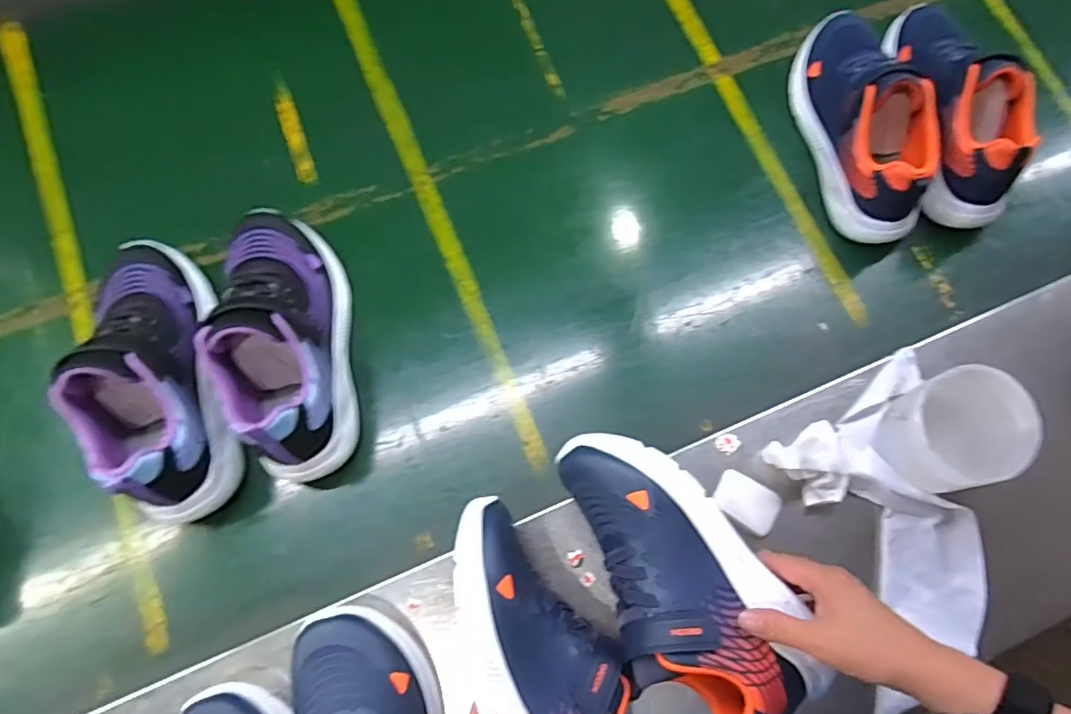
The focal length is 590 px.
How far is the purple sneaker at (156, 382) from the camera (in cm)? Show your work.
Opposite edges: (124, 243), (178, 524)
True size parallel to the image plane ≈ 24.4 cm
Apparent size = √((178 − 124)² + (524 − 243)²) = 286 px
Distance from the camera = focal length × true size / apparent size = 590 × 24.4 / 286 = 50.3 cm
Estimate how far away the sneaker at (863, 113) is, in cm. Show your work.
Opposite edges: (831, 14), (909, 233)
True size parallel to the image plane ≈ 23.3 cm
Apparent size = √((909 − 831)² + (233 − 14)²) = 232 px
Distance from the camera = focal length × true size / apparent size = 590 × 23.3 / 232 = 59.3 cm
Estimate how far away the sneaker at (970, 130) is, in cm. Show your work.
Opposite edges: (929, 4), (981, 228)
True size parallel to the image plane ≈ 23.1 cm
Apparent size = √((981 − 929)² + (228 − 4)²) = 230 px
Distance from the camera = focal length × true size / apparent size = 590 × 23.1 / 230 = 59.3 cm
